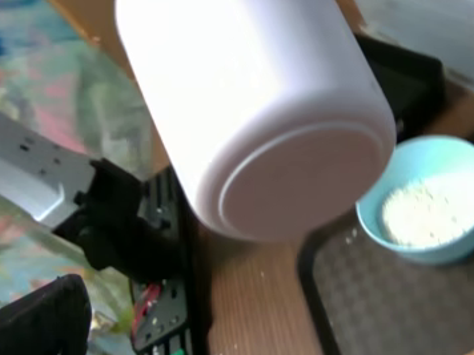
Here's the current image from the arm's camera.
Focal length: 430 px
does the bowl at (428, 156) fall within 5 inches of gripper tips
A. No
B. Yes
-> A. No
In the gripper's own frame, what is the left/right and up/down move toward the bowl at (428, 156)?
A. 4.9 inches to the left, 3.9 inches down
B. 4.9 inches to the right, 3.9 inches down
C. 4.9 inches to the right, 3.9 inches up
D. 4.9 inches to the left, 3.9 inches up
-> B. 4.9 inches to the right, 3.9 inches down
